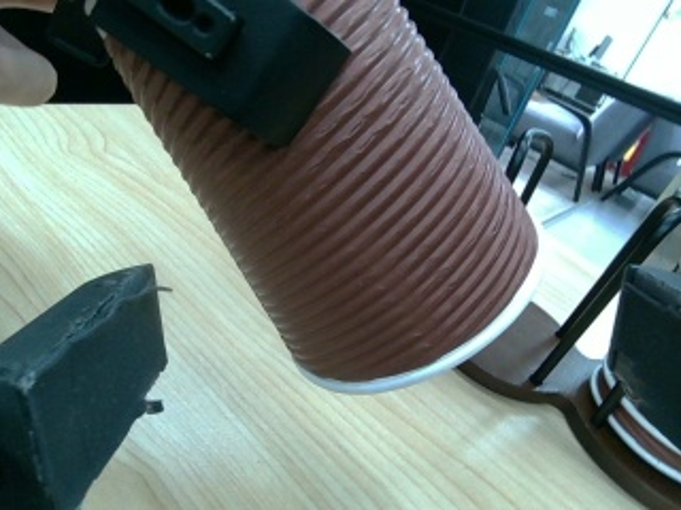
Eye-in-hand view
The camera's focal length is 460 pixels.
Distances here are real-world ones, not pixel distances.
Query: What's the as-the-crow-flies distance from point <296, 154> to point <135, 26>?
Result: About 31 millimetres.
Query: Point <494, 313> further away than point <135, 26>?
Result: Yes.
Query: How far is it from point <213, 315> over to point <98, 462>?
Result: About 175 millimetres.
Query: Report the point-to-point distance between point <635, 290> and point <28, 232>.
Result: About 289 millimetres.
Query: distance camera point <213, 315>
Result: About 251 millimetres.
